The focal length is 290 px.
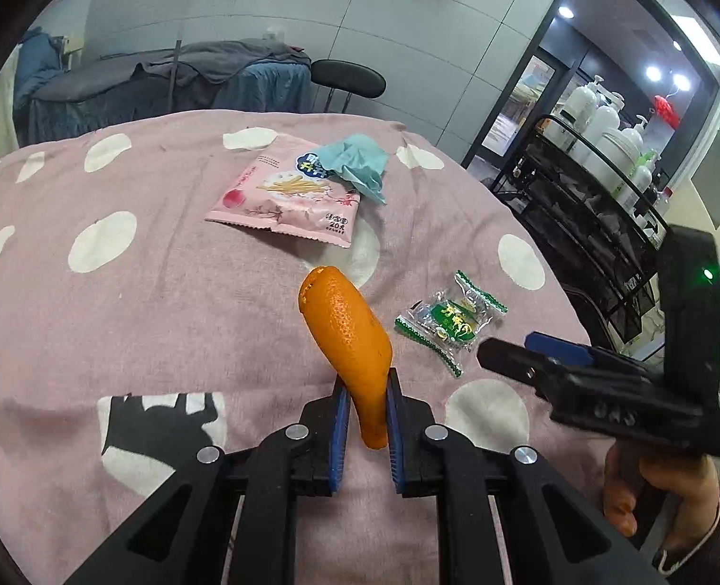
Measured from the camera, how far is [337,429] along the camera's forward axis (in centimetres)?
8.0

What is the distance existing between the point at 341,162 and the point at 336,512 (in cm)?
24.3

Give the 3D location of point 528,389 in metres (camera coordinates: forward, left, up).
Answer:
(0.180, -0.124, -0.070)

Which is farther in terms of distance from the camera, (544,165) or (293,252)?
(544,165)

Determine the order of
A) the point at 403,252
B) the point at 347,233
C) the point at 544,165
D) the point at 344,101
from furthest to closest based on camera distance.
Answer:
the point at 344,101, the point at 544,165, the point at 403,252, the point at 347,233

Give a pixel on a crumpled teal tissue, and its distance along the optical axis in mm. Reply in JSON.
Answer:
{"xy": [355, 165], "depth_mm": 229}

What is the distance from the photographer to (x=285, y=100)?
835 mm

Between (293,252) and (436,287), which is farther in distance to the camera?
(436,287)

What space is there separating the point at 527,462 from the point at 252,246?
0.191 meters

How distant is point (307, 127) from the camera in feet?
1.015

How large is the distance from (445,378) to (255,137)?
30.4 cm

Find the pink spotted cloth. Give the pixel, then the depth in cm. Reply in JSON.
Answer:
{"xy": [153, 288], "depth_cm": 14.7}

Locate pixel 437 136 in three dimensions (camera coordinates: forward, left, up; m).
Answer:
(1.117, -0.335, 0.684)

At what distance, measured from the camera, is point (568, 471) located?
128mm

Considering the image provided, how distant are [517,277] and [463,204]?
95mm

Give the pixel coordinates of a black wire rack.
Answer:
[599,207]

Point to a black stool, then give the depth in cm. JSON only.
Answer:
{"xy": [347, 78], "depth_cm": 92.4}

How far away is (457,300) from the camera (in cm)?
24.5

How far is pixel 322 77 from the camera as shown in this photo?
0.929 m

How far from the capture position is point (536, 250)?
297 mm

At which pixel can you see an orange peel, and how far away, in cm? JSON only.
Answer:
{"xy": [346, 336], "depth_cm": 10.7}

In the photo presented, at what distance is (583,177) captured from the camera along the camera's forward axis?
516 mm

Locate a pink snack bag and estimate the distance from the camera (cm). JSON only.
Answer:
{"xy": [285, 198], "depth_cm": 19.8}
